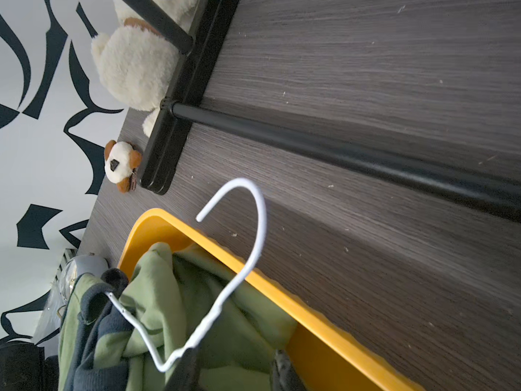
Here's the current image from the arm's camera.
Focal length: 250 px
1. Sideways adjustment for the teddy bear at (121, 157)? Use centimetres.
left: 21.9 cm
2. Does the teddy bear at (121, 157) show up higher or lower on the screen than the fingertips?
higher
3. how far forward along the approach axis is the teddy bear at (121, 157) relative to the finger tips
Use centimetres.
approx. 37.6 cm
